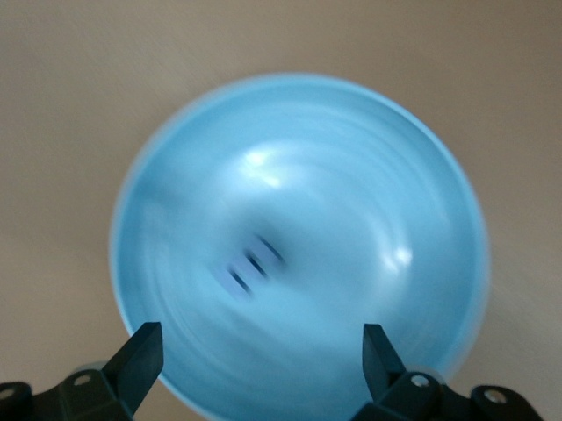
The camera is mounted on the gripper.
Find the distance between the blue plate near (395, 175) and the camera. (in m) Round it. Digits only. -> 0.18
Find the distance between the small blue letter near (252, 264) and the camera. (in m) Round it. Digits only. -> 0.20
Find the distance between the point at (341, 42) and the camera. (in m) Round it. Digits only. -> 0.19
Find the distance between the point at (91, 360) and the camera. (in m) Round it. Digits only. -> 0.22
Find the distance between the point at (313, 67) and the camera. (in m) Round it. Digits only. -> 0.19
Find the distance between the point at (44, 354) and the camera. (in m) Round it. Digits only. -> 0.22
